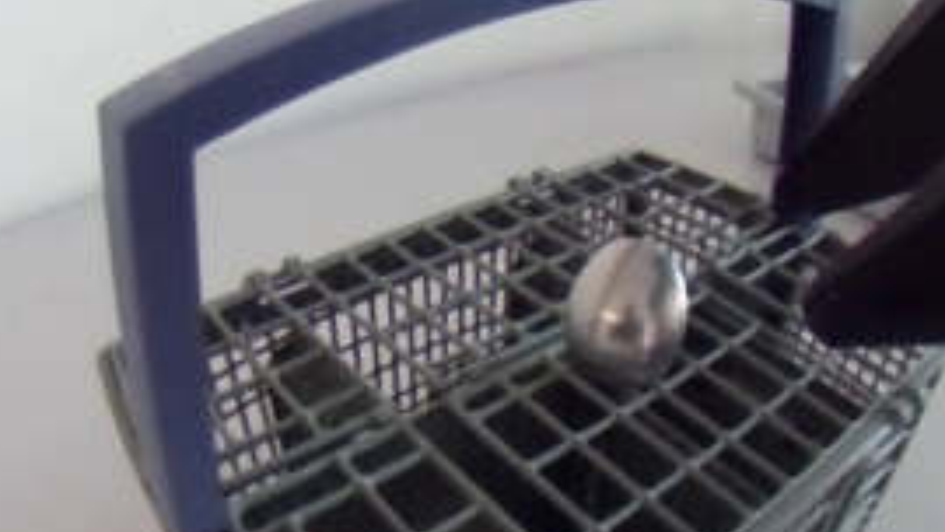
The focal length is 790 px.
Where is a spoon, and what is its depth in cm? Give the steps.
Location: (621, 302)
Opposite edges: (628, 239), (628, 383)
Span in the image = 383 - 239 = 144 px
Actual span: about 3.4 cm
Depth = focal length * actual span / span in the image = 790 * 3.4 / 144 = 18.7 cm
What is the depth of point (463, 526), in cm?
15.5
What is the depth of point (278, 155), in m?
0.58
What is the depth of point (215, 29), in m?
0.55
